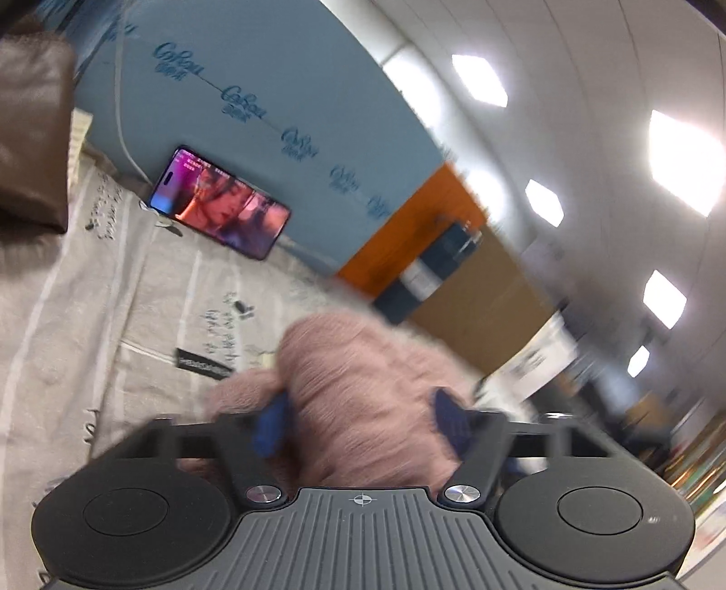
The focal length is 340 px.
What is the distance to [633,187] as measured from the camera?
211.3 cm

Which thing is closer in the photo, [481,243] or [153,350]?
[153,350]

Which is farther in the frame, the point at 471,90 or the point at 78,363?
the point at 471,90

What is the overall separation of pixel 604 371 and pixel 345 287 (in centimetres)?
582.1

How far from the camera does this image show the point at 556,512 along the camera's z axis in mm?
49

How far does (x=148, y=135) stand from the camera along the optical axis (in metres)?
0.236

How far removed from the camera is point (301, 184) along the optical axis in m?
0.366

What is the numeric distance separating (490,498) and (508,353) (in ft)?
3.017

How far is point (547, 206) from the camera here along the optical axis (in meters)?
4.136

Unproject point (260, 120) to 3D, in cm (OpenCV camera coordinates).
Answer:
(-10.7, -19.4, 28.7)

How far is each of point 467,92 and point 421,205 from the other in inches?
153.62

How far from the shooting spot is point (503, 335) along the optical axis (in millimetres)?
854

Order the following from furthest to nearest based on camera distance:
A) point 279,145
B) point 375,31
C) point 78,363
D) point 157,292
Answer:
point 375,31 → point 279,145 → point 157,292 → point 78,363

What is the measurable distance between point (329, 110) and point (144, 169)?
202 millimetres

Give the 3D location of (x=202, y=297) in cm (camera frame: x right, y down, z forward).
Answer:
(-12.4, -1.2, 23.4)

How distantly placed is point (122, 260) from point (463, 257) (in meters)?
0.486

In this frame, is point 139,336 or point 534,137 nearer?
point 139,336

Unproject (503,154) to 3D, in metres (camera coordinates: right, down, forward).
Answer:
(1.906, -2.233, 4.073)

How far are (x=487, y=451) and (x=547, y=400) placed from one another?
7.061 feet

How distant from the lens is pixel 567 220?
153.44 inches

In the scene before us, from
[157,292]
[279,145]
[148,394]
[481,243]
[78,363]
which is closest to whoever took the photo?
[78,363]

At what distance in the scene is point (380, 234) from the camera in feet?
1.741

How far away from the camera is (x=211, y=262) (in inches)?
10.94
